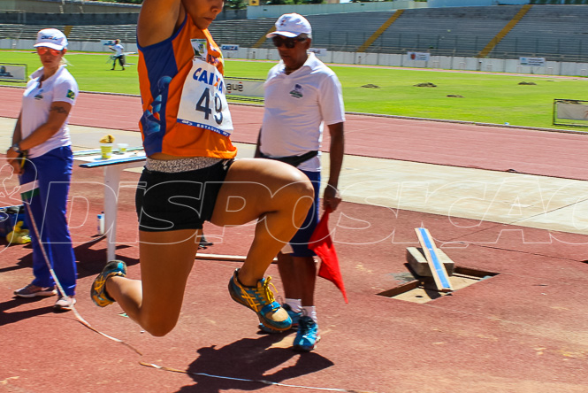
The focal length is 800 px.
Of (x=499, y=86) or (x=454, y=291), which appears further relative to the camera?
(x=499, y=86)

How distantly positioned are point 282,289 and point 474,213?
13.4ft

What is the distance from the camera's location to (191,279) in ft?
22.5

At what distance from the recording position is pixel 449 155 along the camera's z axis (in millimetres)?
15336

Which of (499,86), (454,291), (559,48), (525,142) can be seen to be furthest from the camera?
(559,48)

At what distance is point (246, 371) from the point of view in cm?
485

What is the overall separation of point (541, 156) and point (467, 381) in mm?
11573

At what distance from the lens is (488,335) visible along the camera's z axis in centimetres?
568

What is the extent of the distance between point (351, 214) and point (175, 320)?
249 inches

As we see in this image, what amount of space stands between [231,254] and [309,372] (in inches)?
124

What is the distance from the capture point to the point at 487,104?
2843cm

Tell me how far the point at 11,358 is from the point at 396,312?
9.27 ft

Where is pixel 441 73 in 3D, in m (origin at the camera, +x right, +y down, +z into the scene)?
(9.59, -7.97, 51.91)

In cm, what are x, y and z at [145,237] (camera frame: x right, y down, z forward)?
(-66, 18, 355)

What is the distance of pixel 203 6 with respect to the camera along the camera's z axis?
3391 mm

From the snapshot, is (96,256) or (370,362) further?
(96,256)

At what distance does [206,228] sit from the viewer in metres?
9.07

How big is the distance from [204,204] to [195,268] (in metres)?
3.85

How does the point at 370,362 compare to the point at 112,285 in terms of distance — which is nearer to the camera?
the point at 112,285

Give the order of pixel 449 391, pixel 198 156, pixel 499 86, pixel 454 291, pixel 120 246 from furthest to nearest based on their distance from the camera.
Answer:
1. pixel 499 86
2. pixel 120 246
3. pixel 454 291
4. pixel 449 391
5. pixel 198 156

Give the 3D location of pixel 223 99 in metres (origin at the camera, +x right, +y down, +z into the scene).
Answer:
(-0.32, -0.43, 3.55)

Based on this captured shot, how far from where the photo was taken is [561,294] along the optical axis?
6.78 meters

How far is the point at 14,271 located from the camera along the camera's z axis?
23.1ft
